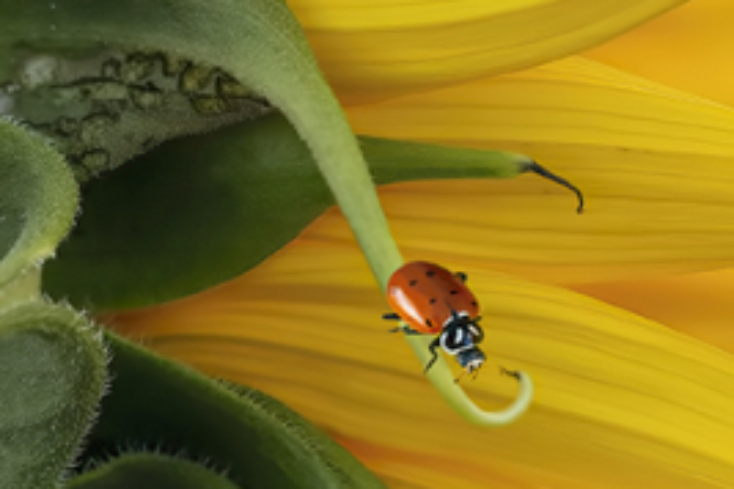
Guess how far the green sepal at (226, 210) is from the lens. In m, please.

0.129 m.

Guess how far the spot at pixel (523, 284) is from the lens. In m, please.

0.132 m.

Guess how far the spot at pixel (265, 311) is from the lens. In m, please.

0.135 m.

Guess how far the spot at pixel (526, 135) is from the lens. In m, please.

0.128 m.

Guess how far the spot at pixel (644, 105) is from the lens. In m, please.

0.129 m.

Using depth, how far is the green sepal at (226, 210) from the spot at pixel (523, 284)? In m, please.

0.016 m.

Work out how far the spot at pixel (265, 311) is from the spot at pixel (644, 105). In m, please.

0.023 m.

